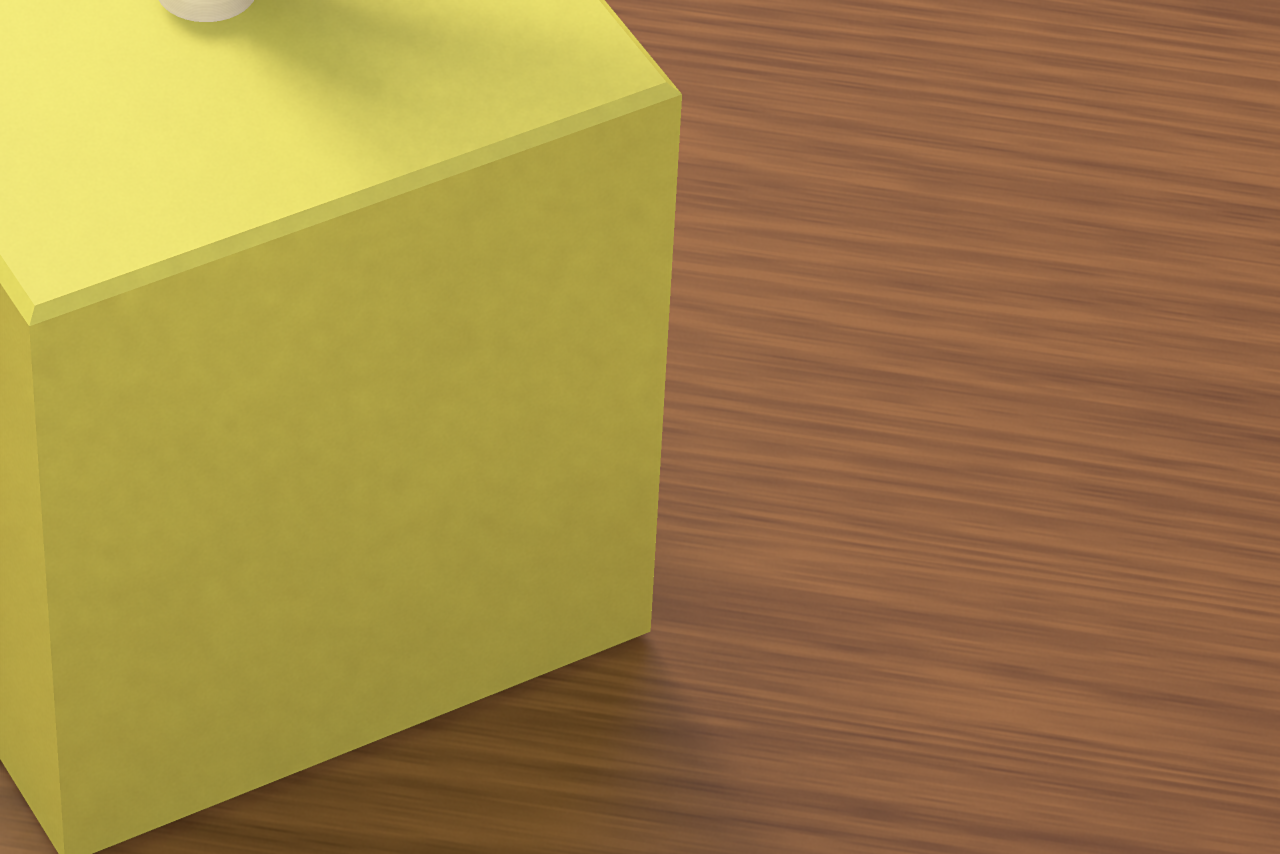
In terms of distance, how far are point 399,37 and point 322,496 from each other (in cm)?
8.1

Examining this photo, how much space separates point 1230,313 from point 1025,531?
2.96 inches

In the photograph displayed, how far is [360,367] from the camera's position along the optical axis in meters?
0.876

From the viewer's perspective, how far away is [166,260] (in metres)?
0.837

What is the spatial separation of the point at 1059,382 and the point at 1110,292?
2.8cm

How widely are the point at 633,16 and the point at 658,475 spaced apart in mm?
181

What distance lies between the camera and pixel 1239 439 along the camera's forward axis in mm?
1013

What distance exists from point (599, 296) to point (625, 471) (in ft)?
0.158

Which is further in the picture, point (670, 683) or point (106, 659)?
point (670, 683)

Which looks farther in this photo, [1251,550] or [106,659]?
[1251,550]

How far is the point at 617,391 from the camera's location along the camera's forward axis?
0.916m

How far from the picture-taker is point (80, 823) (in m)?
0.920

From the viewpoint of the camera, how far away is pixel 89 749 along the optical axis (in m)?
0.907

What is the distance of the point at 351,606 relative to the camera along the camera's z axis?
0.918 metres

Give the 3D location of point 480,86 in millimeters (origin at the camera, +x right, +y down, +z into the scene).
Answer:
(-27, -57, 868)

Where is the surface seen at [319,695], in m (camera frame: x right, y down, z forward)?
(-0.058, 0.048, 0.931)

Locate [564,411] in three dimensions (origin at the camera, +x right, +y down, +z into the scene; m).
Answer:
(-0.013, -0.003, 0.912)

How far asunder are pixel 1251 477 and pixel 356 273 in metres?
0.224

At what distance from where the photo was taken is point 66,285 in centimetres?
83.2

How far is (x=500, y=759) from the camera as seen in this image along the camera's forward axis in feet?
3.113
